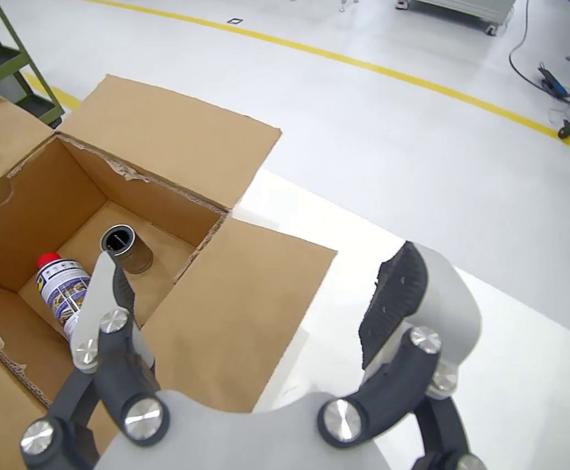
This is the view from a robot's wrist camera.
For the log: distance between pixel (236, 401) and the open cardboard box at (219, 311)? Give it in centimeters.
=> 7.0 centimeters
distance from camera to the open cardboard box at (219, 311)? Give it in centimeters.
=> 22.1 centimeters
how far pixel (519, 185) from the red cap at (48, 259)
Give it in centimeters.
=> 188.5 centimeters
